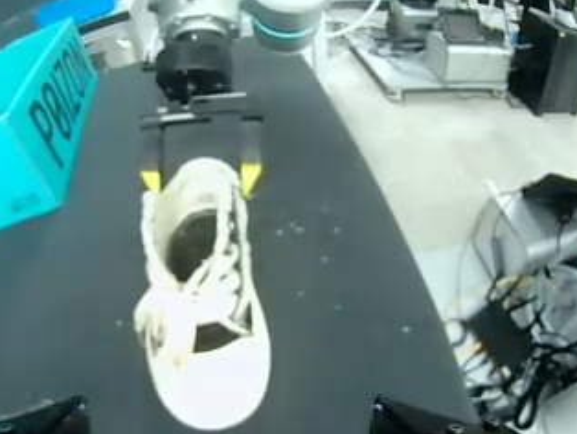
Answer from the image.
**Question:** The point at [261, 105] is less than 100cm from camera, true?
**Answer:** Yep

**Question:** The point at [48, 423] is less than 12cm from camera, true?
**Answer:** Yep

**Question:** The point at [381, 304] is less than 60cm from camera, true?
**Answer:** Yep

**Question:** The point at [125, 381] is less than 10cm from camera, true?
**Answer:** Nope

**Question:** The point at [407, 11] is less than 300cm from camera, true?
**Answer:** Yep

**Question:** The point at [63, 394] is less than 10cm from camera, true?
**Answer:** Nope

